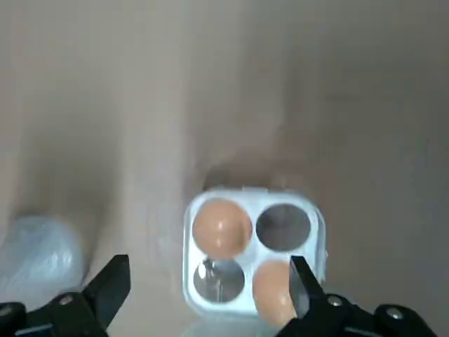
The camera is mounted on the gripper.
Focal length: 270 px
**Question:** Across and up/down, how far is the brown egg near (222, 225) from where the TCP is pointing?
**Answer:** right 0.2 inches, up 0.4 inches

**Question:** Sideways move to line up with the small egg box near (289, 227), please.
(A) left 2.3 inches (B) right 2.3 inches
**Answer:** (B)

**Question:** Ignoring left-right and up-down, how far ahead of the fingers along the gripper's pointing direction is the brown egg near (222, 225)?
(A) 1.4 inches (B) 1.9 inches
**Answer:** (A)

